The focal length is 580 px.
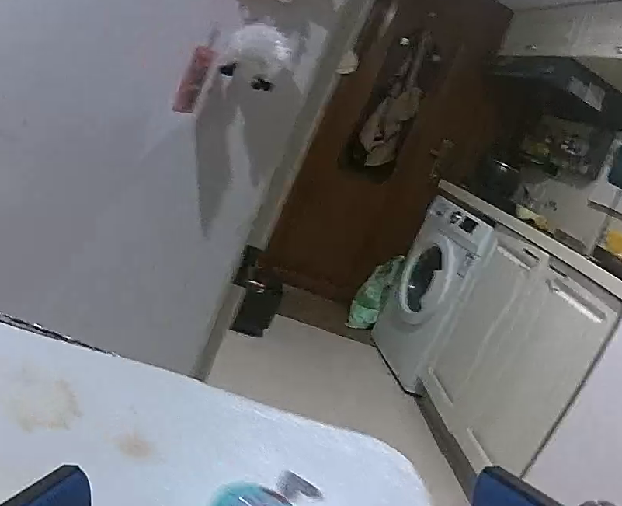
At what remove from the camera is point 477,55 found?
3014 millimetres

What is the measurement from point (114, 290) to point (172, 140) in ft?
0.86

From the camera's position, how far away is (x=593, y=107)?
2.40 metres

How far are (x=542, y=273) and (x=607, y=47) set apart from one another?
100.6 cm

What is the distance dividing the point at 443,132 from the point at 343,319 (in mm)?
1167

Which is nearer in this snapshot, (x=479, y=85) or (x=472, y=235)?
(x=472, y=235)

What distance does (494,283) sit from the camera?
7.257 feet

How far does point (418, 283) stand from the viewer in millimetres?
2742

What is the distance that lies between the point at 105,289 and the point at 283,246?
2.22m

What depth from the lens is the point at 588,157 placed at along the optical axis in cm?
258.2

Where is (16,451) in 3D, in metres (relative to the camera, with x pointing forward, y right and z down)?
(0.253, -0.148, 0.096)

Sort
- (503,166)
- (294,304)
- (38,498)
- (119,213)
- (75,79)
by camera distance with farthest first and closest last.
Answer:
(294,304), (503,166), (119,213), (75,79), (38,498)

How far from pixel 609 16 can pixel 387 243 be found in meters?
1.71

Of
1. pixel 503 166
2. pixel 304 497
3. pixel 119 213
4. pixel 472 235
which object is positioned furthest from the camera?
pixel 503 166

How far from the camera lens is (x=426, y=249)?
277.1 cm

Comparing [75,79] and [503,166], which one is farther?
[503,166]

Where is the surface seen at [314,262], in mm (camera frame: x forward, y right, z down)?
(3171, 21, 51)

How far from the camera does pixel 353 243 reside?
10.408 ft

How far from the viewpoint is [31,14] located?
0.76 meters

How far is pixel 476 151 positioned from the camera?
315.1cm

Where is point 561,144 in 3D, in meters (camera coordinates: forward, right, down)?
(2.821, 1.305, -0.601)

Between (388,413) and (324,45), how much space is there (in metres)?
1.75
